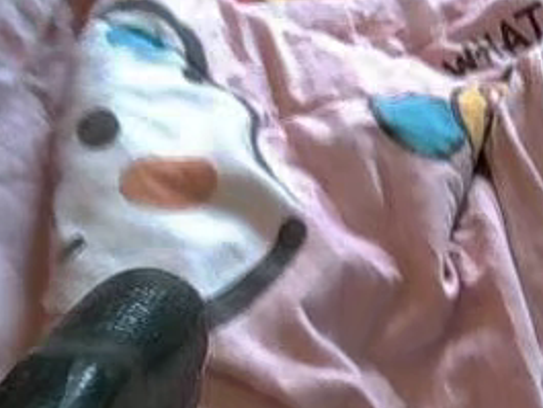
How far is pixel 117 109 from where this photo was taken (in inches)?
12.94

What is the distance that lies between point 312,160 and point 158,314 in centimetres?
25.1

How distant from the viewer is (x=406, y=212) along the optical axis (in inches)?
12.89

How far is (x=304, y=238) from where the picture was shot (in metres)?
0.305

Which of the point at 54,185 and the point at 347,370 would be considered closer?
the point at 347,370

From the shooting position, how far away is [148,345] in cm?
8.6

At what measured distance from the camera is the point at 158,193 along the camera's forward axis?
300 millimetres

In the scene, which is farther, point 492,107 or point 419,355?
point 492,107

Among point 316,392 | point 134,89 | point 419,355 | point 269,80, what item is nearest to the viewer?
point 316,392

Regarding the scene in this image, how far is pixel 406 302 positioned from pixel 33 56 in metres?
0.221

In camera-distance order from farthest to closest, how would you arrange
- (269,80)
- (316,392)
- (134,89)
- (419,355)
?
(269,80) → (134,89) → (419,355) → (316,392)

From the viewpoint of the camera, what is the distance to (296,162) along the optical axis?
34.1 cm

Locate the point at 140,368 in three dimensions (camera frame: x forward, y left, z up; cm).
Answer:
(8.2, 1.3, -1.6)

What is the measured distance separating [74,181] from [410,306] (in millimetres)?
130

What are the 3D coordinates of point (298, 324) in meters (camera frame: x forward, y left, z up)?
(0.280, -0.009, -0.041)

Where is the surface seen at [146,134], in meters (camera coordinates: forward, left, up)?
(0.319, 0.045, 0.025)

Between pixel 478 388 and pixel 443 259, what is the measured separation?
2.11 inches

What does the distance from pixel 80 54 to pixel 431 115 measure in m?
0.148

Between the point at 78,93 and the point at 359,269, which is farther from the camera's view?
the point at 78,93

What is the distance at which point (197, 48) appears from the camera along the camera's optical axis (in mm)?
382

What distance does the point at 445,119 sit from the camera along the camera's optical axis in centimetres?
35.4

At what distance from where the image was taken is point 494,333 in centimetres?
30.6

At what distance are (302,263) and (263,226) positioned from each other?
0.019 metres
